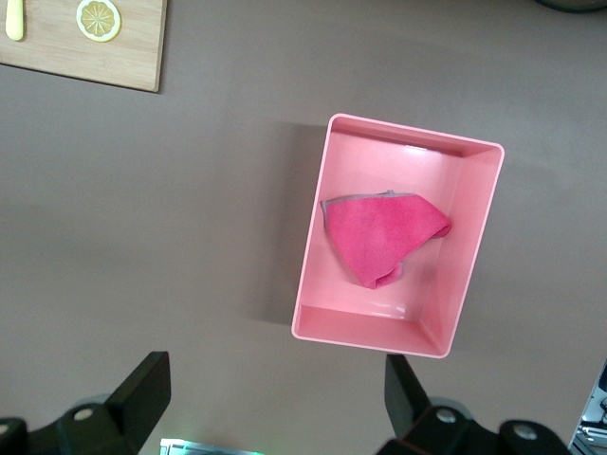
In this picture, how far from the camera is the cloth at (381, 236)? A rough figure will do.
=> 581 millimeters
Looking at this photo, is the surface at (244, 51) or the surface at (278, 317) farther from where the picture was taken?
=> the surface at (278, 317)
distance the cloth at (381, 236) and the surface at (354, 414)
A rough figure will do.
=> 348 millimeters
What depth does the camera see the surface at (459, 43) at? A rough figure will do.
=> 552 millimeters
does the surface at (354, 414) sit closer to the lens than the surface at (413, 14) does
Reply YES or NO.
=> NO
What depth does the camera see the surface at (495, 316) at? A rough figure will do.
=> 646 millimeters
